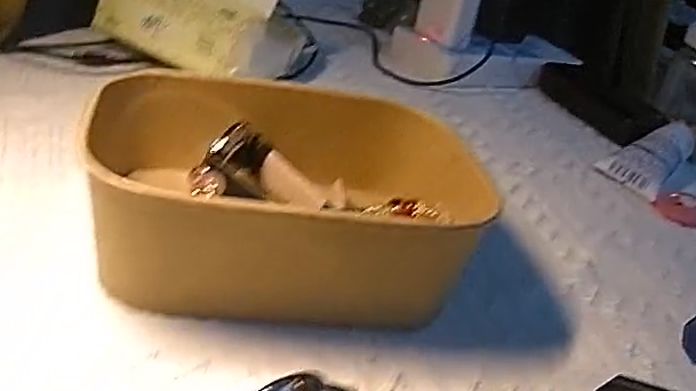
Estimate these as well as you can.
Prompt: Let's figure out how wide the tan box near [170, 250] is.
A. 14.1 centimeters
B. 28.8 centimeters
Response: A. 14.1 centimeters

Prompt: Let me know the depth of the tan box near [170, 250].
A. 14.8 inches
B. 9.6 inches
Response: B. 9.6 inches

